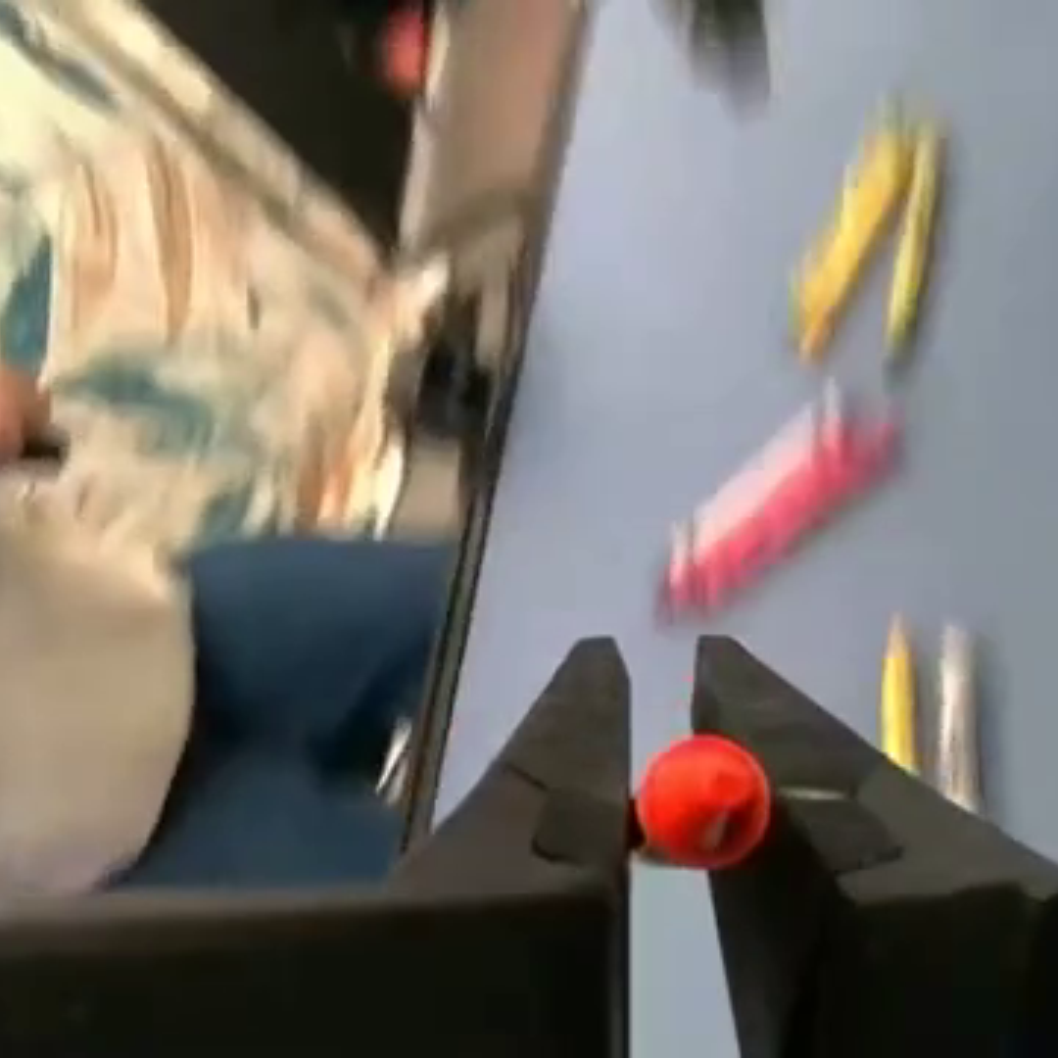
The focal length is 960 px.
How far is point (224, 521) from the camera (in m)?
1.99
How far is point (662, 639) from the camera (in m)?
0.34
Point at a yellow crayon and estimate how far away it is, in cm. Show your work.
Pixel: (880, 171)
Opposite edges: (797, 338), (901, 131)
Size in the image = √((901 - 797)² + (338 - 131)²) = 232 px
Actual size ≈ 8.7 cm
Distance = focal length × actual size / size in the image = 960 × 8.7 / 232 = 36.0 cm
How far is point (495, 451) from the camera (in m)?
0.45
